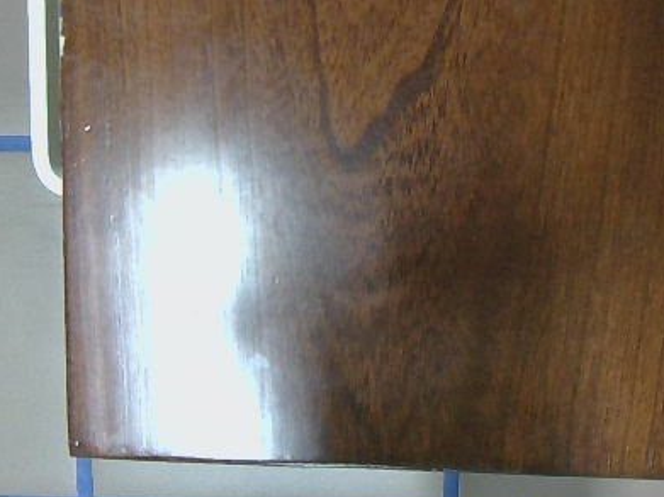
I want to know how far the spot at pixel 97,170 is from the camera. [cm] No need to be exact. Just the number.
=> 29
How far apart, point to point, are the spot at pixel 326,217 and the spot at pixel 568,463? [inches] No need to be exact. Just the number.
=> 5
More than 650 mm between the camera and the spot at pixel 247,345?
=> No.
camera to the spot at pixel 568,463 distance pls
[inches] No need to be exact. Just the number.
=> 12
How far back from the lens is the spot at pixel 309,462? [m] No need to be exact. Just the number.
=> 0.30
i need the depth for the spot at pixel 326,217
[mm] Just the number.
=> 286
